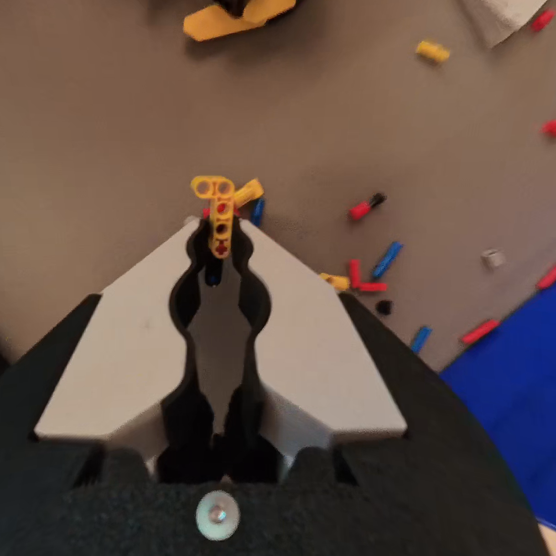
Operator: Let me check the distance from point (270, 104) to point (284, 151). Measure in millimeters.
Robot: 24mm
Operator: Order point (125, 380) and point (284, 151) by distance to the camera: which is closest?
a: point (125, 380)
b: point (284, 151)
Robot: a
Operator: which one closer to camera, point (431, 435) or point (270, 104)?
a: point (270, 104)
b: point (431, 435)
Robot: b
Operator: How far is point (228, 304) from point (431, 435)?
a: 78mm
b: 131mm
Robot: b
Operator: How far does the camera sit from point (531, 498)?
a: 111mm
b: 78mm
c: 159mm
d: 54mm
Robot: c
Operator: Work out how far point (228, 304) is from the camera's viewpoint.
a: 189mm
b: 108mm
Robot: a
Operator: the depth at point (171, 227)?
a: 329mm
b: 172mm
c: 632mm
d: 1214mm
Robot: b
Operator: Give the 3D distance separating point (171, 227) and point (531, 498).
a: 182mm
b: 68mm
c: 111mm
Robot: a
